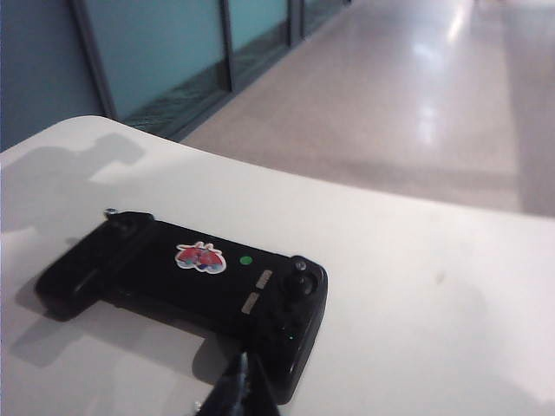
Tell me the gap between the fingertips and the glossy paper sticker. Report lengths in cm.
The Euclidean distance from the gripper fingertips to the glossy paper sticker is 24.6 centimeters.
